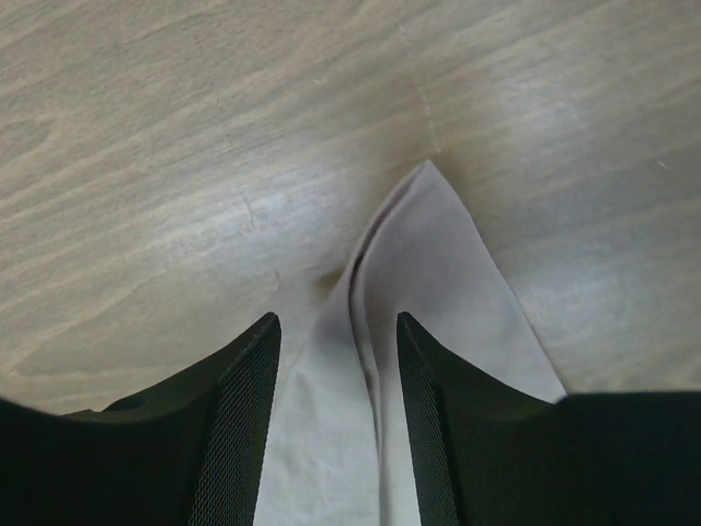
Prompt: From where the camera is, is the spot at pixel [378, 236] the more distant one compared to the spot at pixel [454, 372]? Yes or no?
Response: yes

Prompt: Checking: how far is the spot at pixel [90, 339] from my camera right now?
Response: 19.8 centimeters

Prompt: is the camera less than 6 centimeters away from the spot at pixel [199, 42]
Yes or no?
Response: no

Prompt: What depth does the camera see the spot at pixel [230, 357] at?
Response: 10.3 centimeters

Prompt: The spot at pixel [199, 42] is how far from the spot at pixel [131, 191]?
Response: 6.4 centimeters

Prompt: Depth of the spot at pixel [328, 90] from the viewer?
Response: 14.5 centimeters

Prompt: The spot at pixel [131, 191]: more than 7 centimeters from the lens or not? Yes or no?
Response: yes

